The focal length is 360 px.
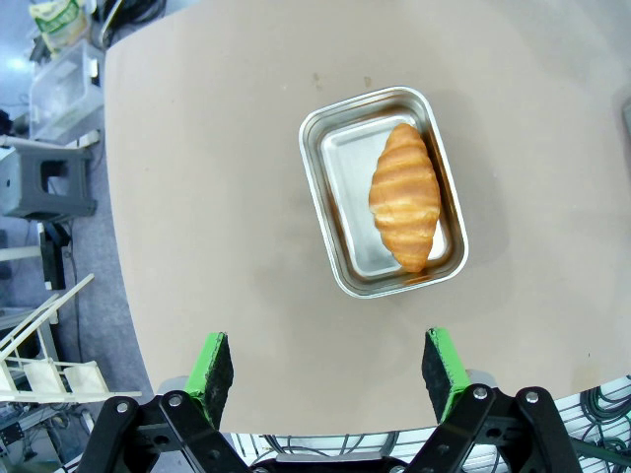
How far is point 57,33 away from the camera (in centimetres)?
120.3

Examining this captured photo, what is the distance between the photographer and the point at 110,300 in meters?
1.541

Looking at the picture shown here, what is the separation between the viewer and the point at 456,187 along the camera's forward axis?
353 mm

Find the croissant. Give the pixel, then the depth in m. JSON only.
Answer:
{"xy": [404, 193], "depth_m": 0.323}

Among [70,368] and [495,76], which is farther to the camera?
[70,368]

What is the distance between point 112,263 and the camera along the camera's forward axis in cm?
151.9

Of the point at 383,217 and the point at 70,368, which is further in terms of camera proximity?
the point at 70,368

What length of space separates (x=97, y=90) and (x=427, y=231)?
1750 millimetres

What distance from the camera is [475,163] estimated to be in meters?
0.346

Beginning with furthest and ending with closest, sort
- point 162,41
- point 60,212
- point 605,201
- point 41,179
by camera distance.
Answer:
point 60,212 → point 41,179 → point 162,41 → point 605,201

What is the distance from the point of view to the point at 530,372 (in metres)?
0.348

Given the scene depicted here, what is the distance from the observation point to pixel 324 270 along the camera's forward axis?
1.291 ft

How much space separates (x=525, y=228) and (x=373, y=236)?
170 mm

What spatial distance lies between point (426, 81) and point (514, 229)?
186mm

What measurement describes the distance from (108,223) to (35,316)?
2.091 feet

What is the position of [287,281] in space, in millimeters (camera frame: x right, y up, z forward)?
(-31, -46, 405)

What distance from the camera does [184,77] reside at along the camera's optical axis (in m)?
0.414

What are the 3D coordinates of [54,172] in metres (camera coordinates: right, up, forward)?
(-1.230, 0.324, 1.355)

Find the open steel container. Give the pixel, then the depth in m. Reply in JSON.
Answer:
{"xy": [325, 211], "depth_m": 0.345}
